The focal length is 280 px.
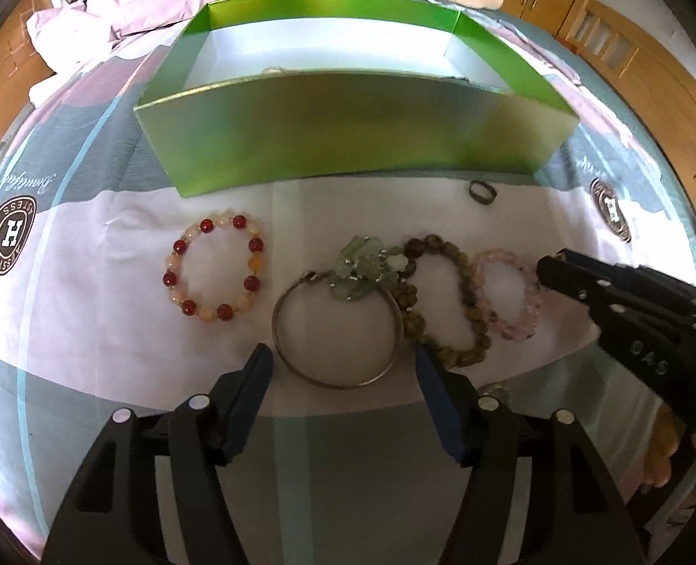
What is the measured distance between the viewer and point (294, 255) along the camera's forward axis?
0.141 metres

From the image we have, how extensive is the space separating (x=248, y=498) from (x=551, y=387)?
177mm

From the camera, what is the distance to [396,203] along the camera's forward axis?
16.0 cm

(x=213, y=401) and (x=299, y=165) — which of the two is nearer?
(x=213, y=401)

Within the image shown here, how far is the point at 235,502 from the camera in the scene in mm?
95

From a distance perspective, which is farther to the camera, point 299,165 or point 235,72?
point 235,72

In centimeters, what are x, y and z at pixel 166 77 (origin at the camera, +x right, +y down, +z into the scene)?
(-10.1, -11.4, 10.0)

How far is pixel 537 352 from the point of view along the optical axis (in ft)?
0.452

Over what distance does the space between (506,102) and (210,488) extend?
0.664ft

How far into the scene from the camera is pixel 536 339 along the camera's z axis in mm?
141

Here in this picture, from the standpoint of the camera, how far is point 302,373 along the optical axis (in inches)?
4.80

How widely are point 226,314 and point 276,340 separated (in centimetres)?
2.7

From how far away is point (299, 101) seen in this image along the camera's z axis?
0.104m

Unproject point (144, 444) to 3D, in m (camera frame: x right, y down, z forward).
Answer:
(-0.060, 0.049, 0.057)

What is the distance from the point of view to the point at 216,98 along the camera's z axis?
9.0 centimetres

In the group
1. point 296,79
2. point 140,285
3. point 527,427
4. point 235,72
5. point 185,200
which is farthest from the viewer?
point 235,72

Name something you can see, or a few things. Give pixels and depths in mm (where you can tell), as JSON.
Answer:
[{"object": "pale pink bead bracelet", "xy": [512, 297]}, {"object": "brown wooden-bead bracelet", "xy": [443, 305]}, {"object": "red-and-peach beaded bracelet", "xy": [214, 269]}, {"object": "shiny green cardboard box", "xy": [352, 137], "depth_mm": 134}]

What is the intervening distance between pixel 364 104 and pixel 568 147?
269mm
